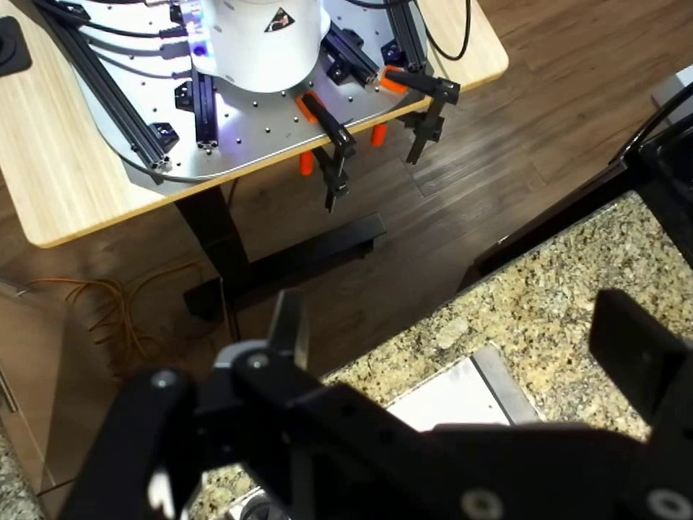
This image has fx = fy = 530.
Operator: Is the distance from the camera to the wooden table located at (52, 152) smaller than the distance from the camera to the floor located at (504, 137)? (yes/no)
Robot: Yes.
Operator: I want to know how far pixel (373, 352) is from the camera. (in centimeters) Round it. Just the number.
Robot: 85
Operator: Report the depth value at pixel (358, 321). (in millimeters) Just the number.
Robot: 1693
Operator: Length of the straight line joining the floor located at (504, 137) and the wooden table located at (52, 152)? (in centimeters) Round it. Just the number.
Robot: 158
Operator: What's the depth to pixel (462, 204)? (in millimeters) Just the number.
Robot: 1822
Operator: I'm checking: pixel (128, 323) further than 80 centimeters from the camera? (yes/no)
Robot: Yes.
